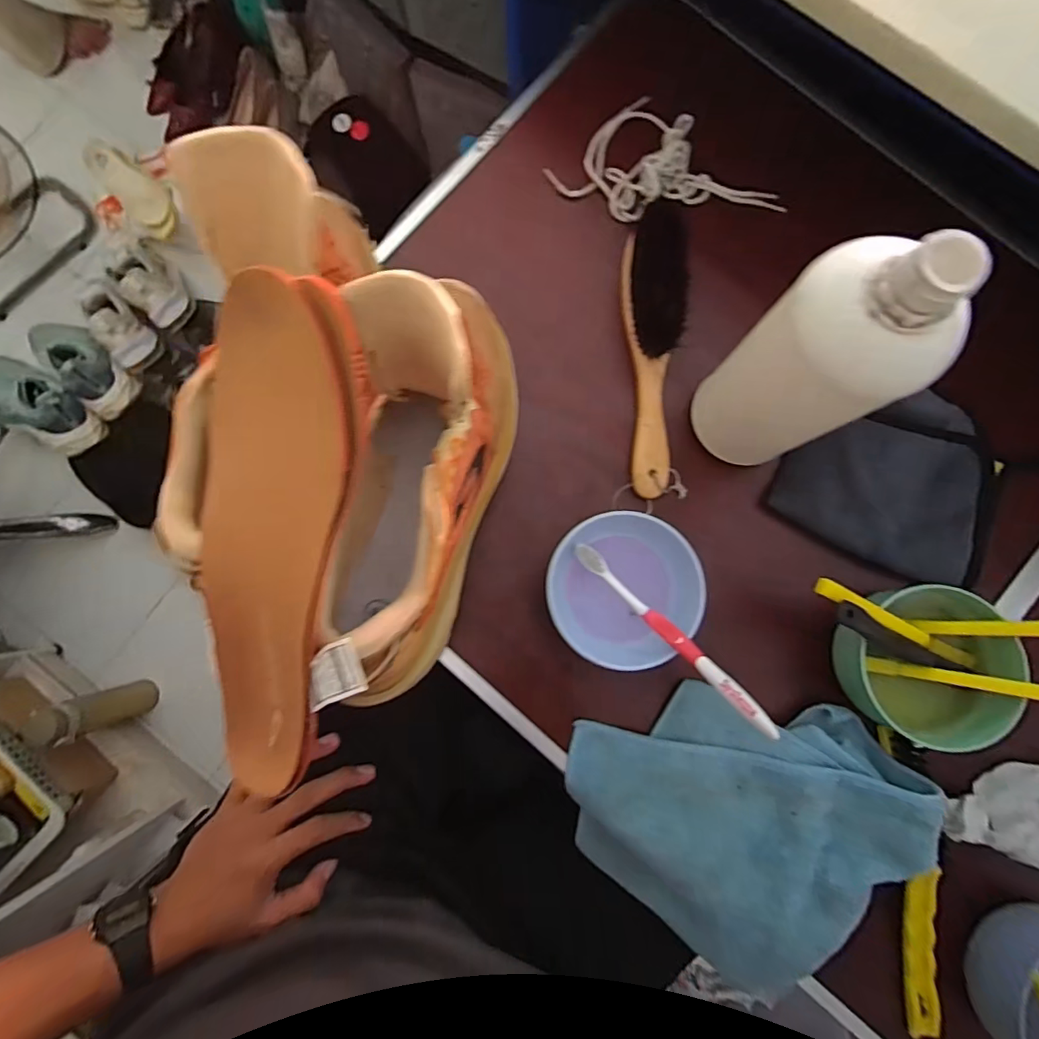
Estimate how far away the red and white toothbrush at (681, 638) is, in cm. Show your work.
Edges: (576, 545), (779, 737)
Actual span across the line of sight ≈ 20.0 cm
Span in pixels = sqrt((779 - 576)^2 + (737 - 545)^2) = 279 px
Focal length ≈ 530 px
Distance = focal length * actual span / span in pixels = 530 * 20.0 / 279 = 38.0 cm
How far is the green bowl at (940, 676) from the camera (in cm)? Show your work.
Edges: (832, 638), (1038, 638)
Actual span across the line of sight ≈ 16.0 cm
Span in pixels = 1038 - 832 = 206 px
Distance = focal length * actual span / span in pixels = 530 * 16.0 / 206 = 41.2 cm
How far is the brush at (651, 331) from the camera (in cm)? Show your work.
Edges: (655, 201), (655, 500)
Actual span across the line of sight ≈ 24.9 cm
Span in pixels = 500 - 201 = 299 px
Distance = focal length * actual span / span in pixels = 530 * 24.9 / 299 = 44.1 cm
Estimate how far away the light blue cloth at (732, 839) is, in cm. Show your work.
Edges: (578, 720), (840, 951)
Actual span across the line of sight ≈ 26.2 cm
Span in pixels = sqrt((840 - 578)^2 + (951 - 720)^2) = 349 px
Distance = focal length * actual span / span in pixels = 530 * 26.2 / 349 = 39.8 cm
